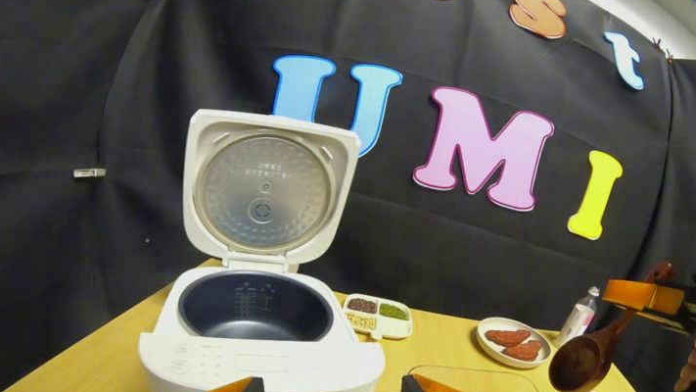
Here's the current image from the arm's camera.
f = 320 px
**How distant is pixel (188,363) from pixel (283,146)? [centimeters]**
33.2

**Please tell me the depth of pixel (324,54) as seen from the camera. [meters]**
0.780

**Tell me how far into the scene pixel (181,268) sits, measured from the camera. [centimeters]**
84.7

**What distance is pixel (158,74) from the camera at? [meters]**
0.757

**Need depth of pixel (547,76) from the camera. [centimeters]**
69.2

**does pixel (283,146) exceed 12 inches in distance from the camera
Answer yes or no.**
yes

